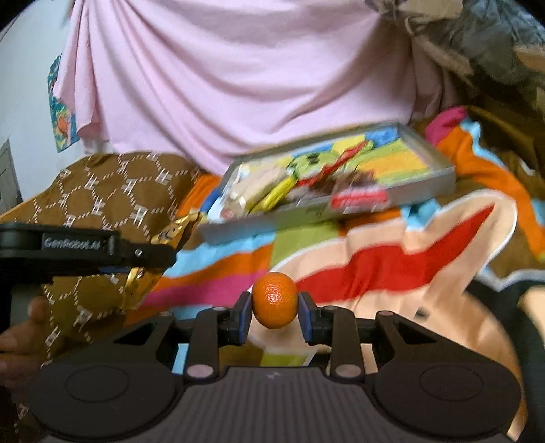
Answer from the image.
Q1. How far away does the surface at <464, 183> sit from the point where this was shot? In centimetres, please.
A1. About 23.5 centimetres.

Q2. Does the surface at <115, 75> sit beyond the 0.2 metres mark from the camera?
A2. Yes.

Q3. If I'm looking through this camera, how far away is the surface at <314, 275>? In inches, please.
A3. About 10.0 inches.

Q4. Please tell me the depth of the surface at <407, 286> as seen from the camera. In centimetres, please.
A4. About 21.6 centimetres.

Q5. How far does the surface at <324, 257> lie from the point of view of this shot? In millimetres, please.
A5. About 267 millimetres.

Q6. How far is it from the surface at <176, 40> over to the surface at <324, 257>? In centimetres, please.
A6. About 57.0 centimetres.

